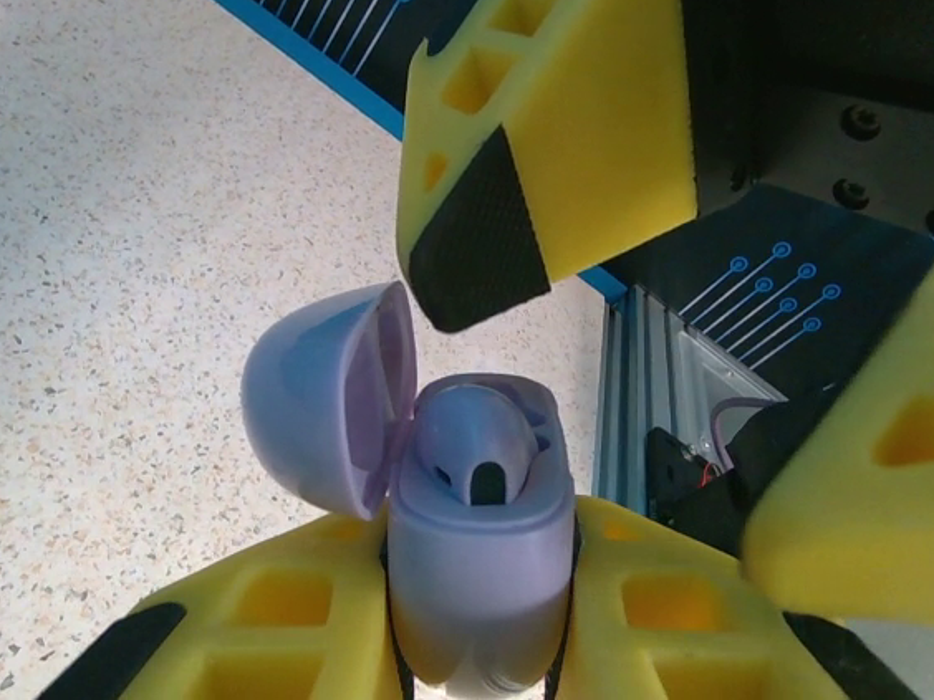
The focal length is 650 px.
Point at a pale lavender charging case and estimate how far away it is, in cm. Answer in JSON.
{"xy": [481, 568], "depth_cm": 6.1}
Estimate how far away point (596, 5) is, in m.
0.08
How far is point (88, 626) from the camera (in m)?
0.23
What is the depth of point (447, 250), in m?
0.08
